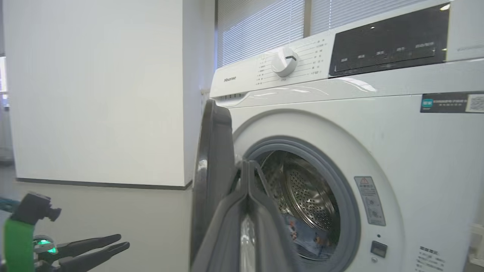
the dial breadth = 1.8 inches
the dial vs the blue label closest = the blue label
